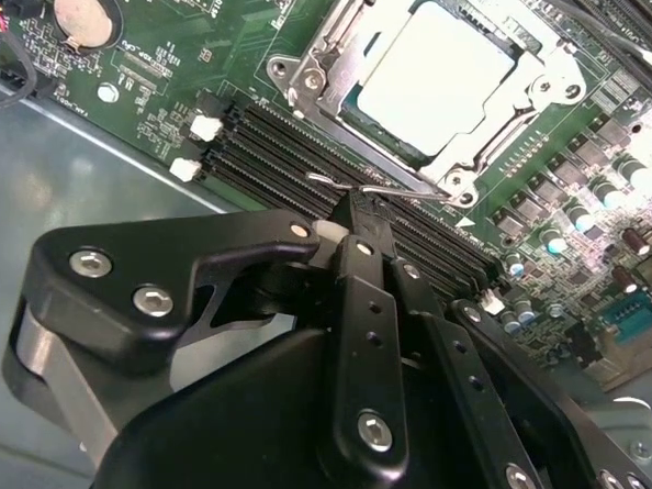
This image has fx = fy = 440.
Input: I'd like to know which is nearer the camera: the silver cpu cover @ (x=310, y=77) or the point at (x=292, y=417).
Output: The point at (x=292, y=417), I think.
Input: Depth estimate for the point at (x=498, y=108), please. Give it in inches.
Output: I'd estimate 6.2 inches.
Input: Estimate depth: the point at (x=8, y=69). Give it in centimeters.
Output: The point at (x=8, y=69) sits about 16.0 centimeters away.
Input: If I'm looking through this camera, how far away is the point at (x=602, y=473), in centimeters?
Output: The depth is 7.8 centimeters.
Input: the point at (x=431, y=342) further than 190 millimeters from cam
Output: no
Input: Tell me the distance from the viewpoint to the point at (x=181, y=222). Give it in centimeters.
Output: About 9.1 centimeters.
